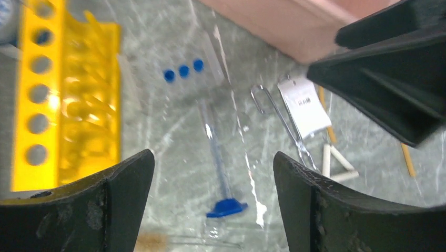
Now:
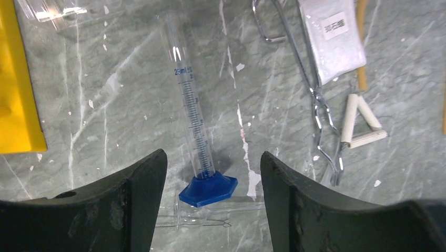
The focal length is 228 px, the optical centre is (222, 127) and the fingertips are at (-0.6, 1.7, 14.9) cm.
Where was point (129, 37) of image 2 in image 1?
[178, 112]
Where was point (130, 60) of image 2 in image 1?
[178, 125]
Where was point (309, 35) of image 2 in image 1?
[288, 107]
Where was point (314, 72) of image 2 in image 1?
[296, 131]
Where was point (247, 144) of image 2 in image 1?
[254, 181]
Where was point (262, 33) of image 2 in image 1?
[259, 108]
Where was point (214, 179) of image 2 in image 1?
[231, 201]
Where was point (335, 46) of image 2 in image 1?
[307, 113]
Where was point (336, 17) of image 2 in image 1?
[304, 96]
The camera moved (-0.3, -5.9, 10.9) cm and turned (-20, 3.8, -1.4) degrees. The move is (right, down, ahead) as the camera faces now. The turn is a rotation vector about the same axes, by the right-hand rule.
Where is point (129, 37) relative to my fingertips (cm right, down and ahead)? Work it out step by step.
Match in image 1: (178, 112)
Lens distortion: small
Corrected for the turn = (178, 112) rotated by (20, -3.8, 1.4) degrees = (159, 24)
Parallax in x = 159 - 129 = 30 px
Pixels from centre = 159 - 222 = -63 px
Depth = (focal length * move right - pixels from centre * move ahead) / parallax = (228 * (-0.3) - (-63) * 10.9) / 30 = (-68.4 - (-686.7)) / 30 = 618.3 / 30 = 20.6 cm
Right of the camera: about -8.5 cm
Down from the camera: about -8.3 cm
Offset = (right, down, depth) - fingertips = (-8.5, -8.3, 20.6) - (-0.6, 1.7, 14.9) = (-7.9, -10.0, 5.7) cm
Would the fingertips close on that exact spot? no
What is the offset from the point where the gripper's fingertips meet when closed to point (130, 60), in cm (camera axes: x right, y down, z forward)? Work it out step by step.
Match in image 1: (178, 125)
Lens distortion: small
Corrected for the turn = (178, 125) rotated by (20, -3.8, 1.4) degrees = (159, 40)
Parallax in x = 159 - 130 = 29 px
Pixels from centre = 159 - 222 = -63 px
Depth = (focal length * move right - pixels from centre * move ahead) / parallax = (228 * (-0.3) - (-63) * 10.9) / 29 = (-68.4 - (-686.7)) / 29 = 618.3 / 29 = 21.3 cm
Right of the camera: about -8.7 cm
Down from the camera: about -6.4 cm
Offset = (right, down, depth) - fingertips = (-8.7, -6.4, 21.3) - (-0.6, 1.7, 14.9) = (-8.1, -8.1, 6.4) cm
Would the fingertips close on that exact spot? no
